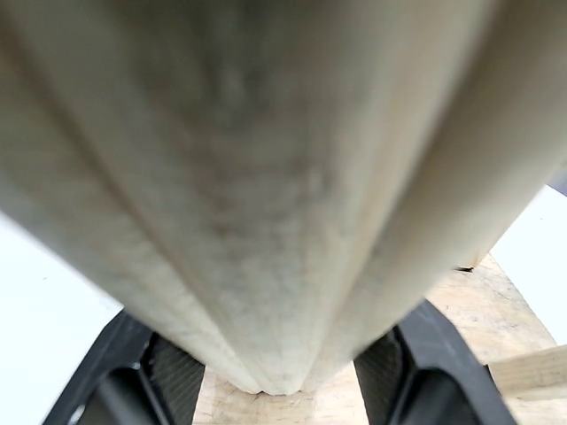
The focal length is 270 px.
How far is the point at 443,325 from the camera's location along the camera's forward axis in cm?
6.2

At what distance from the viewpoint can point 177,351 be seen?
0.216 ft

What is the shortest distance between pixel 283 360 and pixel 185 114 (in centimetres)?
5.9

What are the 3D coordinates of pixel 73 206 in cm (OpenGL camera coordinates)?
(-3.2, 0.3, -4.2)

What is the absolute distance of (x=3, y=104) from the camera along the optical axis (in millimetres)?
34

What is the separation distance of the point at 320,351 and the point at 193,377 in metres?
0.04

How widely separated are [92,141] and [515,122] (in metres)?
0.06

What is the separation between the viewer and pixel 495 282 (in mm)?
180

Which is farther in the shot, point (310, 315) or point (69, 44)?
point (310, 315)

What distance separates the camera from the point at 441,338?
0.06 meters

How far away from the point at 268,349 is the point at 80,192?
1.96 inches

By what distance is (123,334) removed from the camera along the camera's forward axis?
0.06m

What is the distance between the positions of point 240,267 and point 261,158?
22 millimetres

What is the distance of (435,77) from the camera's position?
1.39 inches

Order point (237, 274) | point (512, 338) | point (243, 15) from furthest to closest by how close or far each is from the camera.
point (512, 338) > point (237, 274) > point (243, 15)

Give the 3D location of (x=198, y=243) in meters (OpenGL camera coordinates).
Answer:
(-0.015, -0.003, -0.047)

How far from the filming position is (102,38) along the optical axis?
32mm

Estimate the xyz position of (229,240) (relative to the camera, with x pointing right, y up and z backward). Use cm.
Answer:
(-0.9, -0.2, -4.7)

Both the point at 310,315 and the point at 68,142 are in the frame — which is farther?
the point at 310,315

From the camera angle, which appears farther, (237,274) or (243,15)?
(237,274)

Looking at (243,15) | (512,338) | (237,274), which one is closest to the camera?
(243,15)

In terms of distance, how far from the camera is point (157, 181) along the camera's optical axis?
41 millimetres
